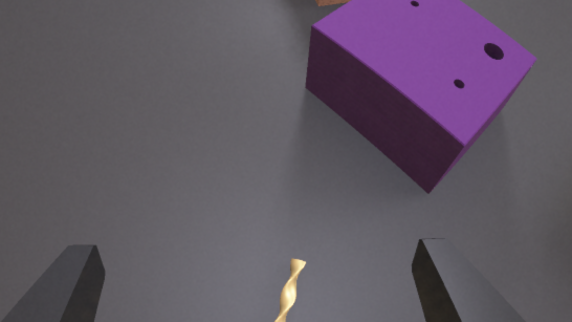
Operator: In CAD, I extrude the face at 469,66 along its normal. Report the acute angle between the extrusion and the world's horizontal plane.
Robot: about 90 deg
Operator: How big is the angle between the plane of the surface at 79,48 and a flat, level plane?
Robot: about 0 deg
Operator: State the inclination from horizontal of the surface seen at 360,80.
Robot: about 90 deg
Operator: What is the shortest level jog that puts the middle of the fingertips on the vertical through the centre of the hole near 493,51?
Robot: about 143 millimeters
